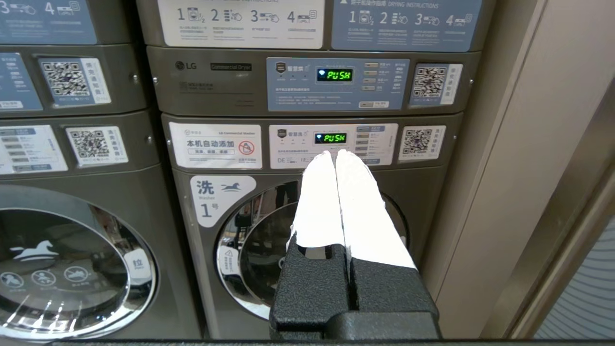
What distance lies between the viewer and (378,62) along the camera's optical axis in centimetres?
60.2

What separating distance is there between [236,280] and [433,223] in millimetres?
595

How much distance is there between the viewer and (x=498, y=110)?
682mm

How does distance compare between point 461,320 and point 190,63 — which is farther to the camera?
point 461,320

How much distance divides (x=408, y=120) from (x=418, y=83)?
81mm

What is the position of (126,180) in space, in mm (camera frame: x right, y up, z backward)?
(-411, -13, -707)

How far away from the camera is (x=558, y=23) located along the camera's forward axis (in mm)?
588

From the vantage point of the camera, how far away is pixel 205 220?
76.3cm

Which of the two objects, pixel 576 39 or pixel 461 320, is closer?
pixel 576 39

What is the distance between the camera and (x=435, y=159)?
0.750 m

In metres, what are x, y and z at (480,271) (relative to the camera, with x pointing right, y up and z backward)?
(0.530, -0.297, -0.948)

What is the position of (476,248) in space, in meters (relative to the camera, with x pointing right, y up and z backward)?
(0.491, -0.213, -0.897)

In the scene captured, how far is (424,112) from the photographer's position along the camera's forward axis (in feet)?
2.216

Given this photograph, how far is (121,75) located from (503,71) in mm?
777

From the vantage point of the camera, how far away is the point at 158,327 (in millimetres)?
970

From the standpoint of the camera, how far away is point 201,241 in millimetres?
801

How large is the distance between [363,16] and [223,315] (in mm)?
899

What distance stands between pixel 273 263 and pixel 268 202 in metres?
0.213

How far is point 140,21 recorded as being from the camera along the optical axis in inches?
23.22

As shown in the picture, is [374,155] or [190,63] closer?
[190,63]

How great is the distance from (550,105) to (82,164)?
103.0 centimetres

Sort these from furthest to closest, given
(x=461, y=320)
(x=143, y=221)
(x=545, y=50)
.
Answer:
(x=461, y=320) > (x=143, y=221) > (x=545, y=50)

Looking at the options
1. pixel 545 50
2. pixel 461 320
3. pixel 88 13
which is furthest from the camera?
pixel 461 320
